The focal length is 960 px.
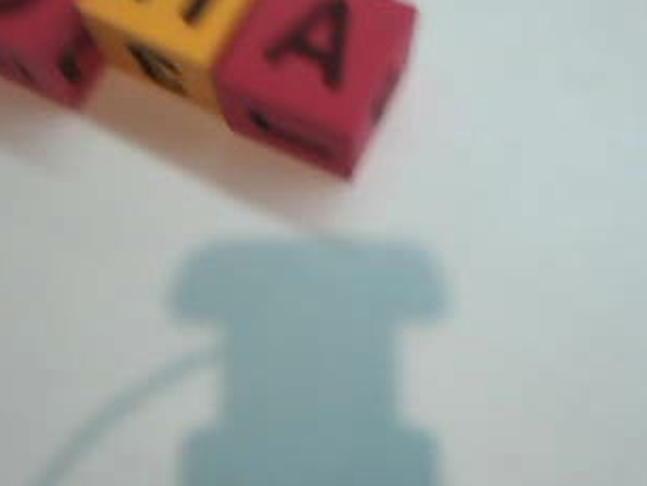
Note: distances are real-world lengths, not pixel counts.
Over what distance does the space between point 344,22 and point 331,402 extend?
126 mm

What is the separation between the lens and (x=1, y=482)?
322mm

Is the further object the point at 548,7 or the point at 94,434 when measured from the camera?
the point at 548,7

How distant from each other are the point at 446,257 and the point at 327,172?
2.05 inches

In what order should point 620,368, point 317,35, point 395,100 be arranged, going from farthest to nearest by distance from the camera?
point 395,100 → point 620,368 → point 317,35

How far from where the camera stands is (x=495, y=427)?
32.4 centimetres

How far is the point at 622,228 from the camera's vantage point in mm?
339

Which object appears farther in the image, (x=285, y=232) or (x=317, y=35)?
(x=285, y=232)

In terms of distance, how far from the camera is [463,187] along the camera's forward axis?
344 millimetres

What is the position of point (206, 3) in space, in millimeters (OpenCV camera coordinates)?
(-38, -78, 311)

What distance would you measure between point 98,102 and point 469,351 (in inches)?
6.35

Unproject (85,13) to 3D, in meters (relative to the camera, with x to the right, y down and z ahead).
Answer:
(-0.078, -0.075, 0.312)

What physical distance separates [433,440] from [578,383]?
0.172 feet

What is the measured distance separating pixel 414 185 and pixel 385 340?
0.056 meters

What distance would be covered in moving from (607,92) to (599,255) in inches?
2.45

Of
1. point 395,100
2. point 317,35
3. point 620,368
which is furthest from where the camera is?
point 395,100

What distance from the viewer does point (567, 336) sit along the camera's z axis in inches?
13.02

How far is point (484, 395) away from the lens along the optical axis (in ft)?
1.070

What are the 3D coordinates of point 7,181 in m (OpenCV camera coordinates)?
(-0.114, -0.022, 0.347)

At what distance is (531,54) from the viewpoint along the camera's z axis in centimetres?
35.6

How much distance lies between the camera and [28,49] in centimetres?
30.8

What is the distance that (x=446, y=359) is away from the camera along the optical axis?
32.9 cm

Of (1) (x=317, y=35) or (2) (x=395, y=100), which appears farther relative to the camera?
(2) (x=395, y=100)
